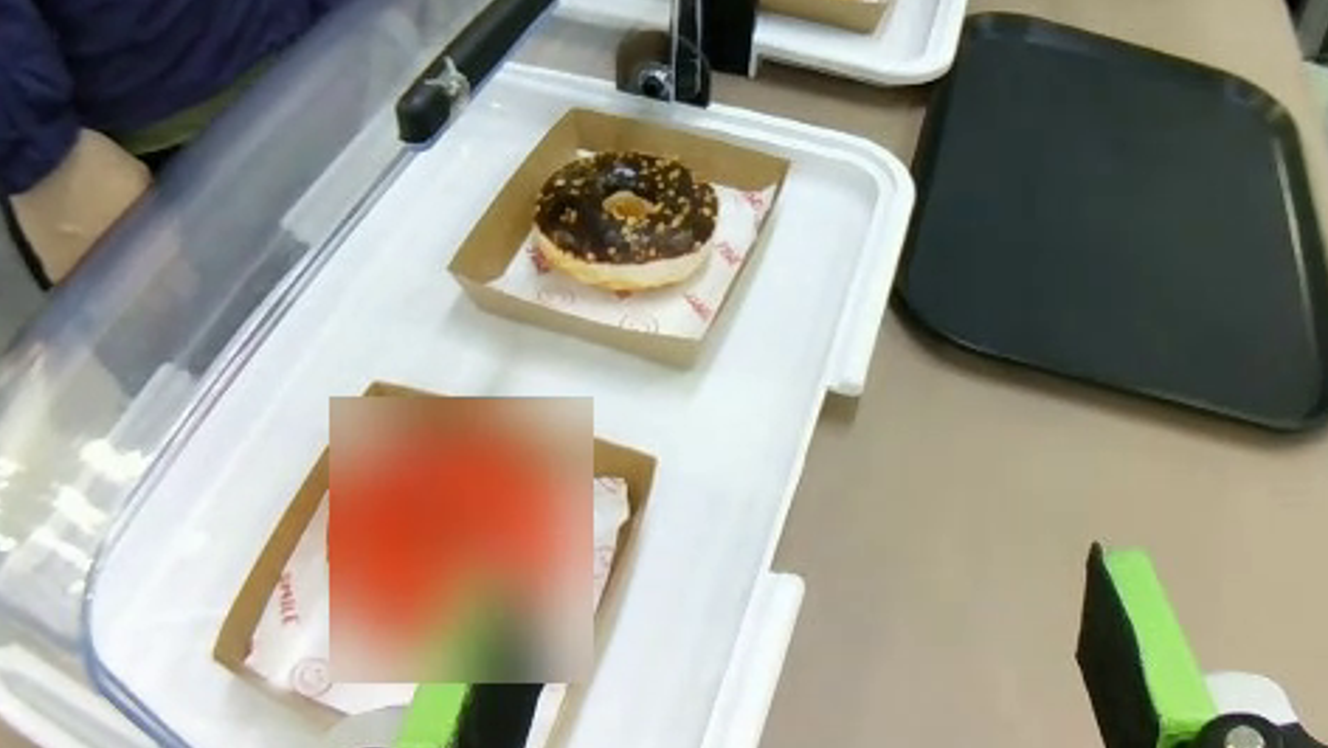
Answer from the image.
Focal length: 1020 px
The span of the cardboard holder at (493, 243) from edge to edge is 13.5 cm.
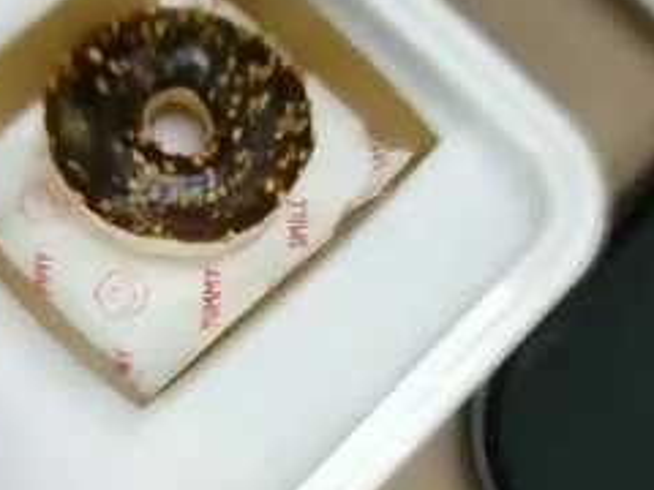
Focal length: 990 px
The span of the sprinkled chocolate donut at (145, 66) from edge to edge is 8.9 cm.
